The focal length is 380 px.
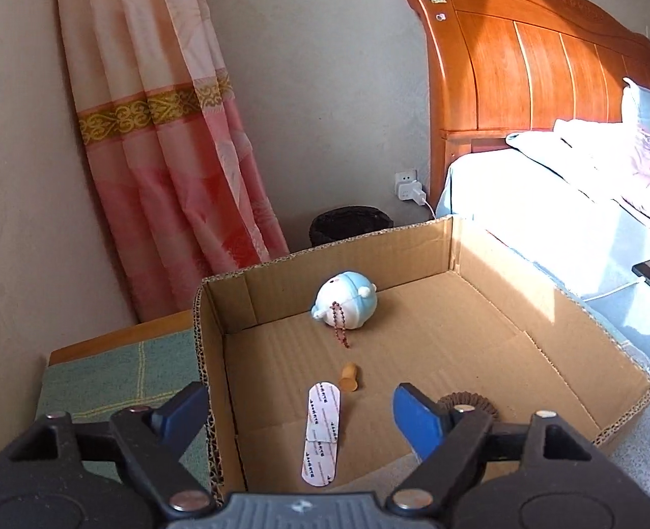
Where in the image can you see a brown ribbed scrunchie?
(469,402)

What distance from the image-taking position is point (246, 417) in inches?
9.74

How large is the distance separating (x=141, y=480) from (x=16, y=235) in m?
0.416

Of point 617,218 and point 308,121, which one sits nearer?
point 617,218

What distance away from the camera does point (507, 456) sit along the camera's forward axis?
0.267 ft

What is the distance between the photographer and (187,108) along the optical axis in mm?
621

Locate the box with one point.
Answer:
(560, 322)

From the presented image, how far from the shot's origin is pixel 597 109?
1134 millimetres

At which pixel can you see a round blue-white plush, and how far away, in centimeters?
[345, 306], 29.1 centimeters

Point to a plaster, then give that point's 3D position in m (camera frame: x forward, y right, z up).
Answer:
(324,432), at (0.225, 0.001, -0.106)

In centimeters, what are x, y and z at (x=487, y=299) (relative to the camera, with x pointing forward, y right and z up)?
(33.0, 15.2, -3.0)

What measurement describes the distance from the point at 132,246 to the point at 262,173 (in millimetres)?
533

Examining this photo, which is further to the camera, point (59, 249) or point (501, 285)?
point (59, 249)

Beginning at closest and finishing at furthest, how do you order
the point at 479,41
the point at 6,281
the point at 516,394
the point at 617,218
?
the point at 516,394
the point at 6,281
the point at 617,218
the point at 479,41

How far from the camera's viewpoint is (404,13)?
0.983 metres

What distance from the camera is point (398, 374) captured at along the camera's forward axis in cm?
27.0

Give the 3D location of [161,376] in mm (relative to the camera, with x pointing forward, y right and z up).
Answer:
(301, -143, -97)

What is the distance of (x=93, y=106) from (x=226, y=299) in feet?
1.688

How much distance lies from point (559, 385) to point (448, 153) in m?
0.953

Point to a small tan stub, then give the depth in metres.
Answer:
(349, 377), 0.258 metres

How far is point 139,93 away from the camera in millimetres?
569

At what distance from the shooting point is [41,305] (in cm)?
35.4
